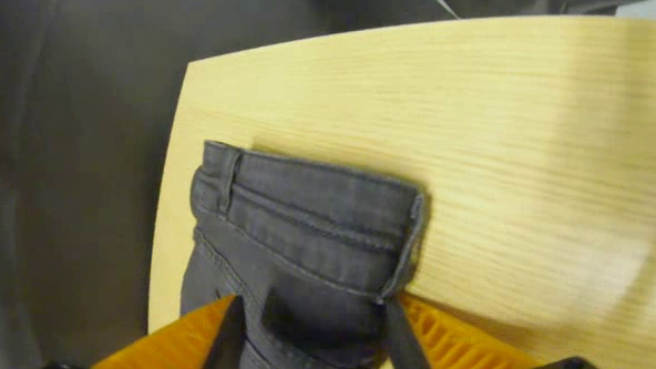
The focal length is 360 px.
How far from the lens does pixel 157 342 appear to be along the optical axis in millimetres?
99

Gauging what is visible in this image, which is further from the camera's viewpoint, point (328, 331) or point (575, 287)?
point (328, 331)

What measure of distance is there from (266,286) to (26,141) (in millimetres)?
339

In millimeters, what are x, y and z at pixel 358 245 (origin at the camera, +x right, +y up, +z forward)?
(12, -28, 138)

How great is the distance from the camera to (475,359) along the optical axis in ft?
0.284

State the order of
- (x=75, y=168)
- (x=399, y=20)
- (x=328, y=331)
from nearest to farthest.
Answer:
(x=328, y=331)
(x=75, y=168)
(x=399, y=20)

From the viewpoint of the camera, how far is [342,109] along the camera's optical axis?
17.9 cm

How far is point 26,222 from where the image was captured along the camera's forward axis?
11.82 inches

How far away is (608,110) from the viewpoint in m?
0.087

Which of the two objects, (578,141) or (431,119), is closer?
(578,141)

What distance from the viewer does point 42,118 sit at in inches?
11.58

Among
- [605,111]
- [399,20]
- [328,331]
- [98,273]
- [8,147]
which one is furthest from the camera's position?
[399,20]

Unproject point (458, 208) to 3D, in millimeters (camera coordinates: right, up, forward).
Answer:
(49, -11, 128)

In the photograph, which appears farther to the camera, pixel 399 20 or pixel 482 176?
pixel 399 20

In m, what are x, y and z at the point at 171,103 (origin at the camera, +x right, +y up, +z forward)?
(-0.200, 0.114, 0.410)

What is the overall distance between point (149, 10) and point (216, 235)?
333mm

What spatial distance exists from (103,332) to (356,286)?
468mm

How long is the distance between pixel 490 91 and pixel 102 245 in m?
0.457

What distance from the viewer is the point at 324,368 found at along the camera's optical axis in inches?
5.48

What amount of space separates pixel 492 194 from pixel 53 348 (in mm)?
558

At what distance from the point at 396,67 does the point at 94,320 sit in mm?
511

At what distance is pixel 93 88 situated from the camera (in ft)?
1.084

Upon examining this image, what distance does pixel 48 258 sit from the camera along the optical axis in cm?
32.7
